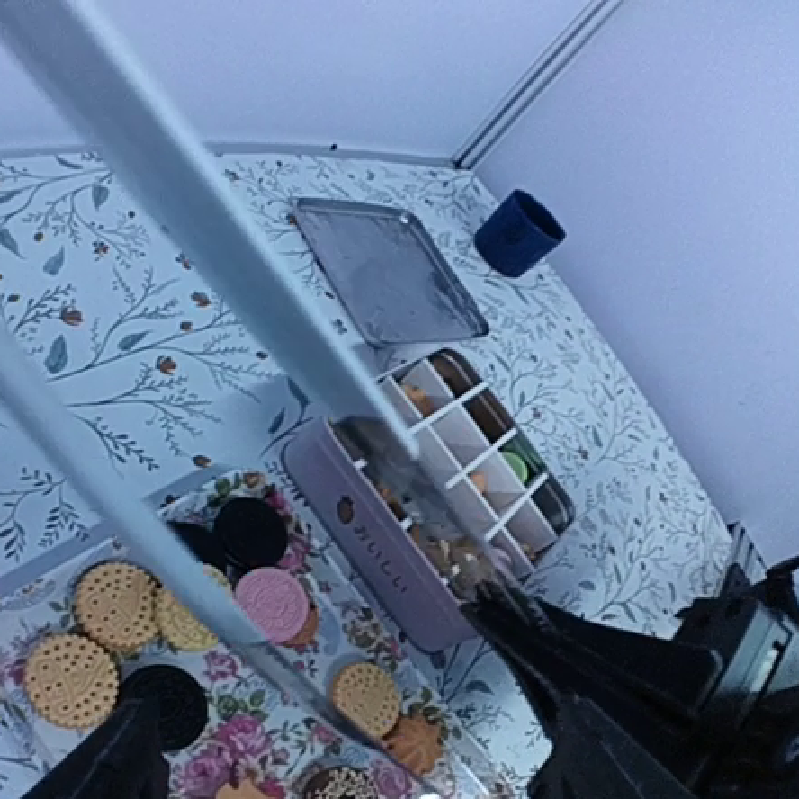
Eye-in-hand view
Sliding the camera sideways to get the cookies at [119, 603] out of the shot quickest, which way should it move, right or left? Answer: Right
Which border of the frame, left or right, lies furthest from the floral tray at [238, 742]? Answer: Right
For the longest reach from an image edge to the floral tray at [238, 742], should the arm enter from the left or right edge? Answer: Right
